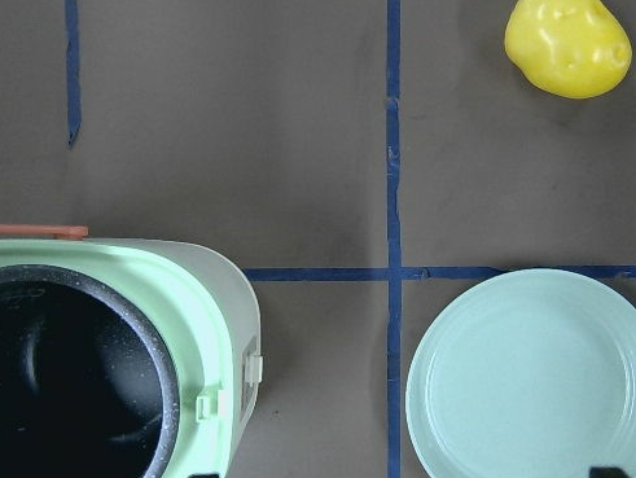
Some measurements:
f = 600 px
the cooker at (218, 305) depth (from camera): 31.7 centimeters
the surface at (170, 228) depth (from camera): 47.6 centimeters
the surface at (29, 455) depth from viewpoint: 36.6 centimeters
